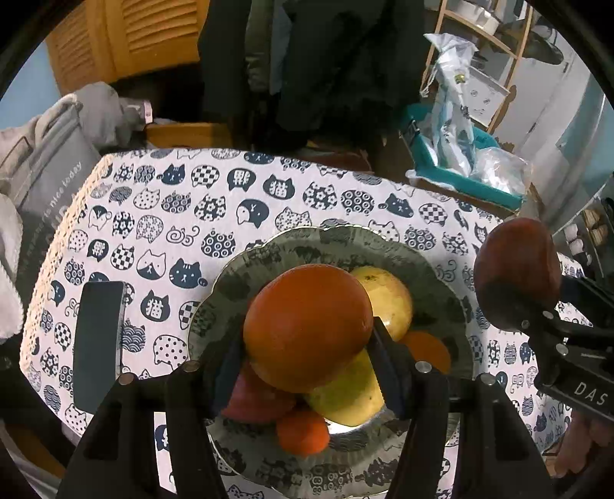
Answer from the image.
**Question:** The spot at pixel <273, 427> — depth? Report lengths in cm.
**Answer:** 17.1 centimetres

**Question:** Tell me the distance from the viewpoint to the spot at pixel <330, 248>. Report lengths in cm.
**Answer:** 26.2 centimetres

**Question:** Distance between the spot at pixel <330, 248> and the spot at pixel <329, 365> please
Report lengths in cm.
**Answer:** 18.2 centimetres

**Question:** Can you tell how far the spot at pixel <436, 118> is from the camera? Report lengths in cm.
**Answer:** 39.2 centimetres

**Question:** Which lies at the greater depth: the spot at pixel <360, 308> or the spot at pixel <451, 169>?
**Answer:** the spot at pixel <451, 169>

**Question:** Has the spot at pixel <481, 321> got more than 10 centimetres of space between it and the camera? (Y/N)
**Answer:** Y

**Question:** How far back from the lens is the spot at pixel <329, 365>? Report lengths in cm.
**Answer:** 9.0 centimetres

